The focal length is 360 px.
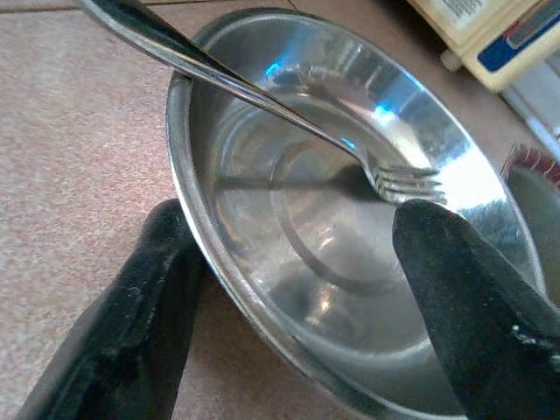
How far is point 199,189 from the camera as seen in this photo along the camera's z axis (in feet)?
0.24

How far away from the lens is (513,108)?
0.36m

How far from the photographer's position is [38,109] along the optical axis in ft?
0.35

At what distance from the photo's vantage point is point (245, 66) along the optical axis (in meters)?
0.13

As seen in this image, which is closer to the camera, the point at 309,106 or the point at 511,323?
the point at 511,323

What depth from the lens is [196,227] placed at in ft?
0.22

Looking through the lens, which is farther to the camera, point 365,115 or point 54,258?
point 365,115

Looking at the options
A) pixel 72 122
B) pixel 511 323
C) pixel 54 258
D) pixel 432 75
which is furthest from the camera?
pixel 432 75

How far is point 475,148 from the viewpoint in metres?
0.17

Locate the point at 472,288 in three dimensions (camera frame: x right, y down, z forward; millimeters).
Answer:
(36, 14, 66)

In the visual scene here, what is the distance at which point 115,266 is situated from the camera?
9.7 centimetres

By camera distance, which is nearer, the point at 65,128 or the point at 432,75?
the point at 65,128

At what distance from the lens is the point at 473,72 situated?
0.27 m

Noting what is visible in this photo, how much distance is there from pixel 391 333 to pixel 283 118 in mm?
83

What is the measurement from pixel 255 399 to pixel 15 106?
111mm

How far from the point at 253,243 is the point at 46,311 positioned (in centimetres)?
6.0

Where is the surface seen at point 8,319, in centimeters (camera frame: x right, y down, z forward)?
(-6.2, 2.4, 8.0)

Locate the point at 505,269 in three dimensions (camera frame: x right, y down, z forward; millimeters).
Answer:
(43, 11, 66)

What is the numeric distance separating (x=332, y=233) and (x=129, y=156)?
79mm

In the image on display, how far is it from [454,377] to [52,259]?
9.9 cm

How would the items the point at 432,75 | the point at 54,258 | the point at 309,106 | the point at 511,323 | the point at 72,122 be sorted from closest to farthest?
1. the point at 511,323
2. the point at 54,258
3. the point at 72,122
4. the point at 309,106
5. the point at 432,75

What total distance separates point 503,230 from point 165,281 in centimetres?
15.5

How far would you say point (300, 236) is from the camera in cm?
13.2
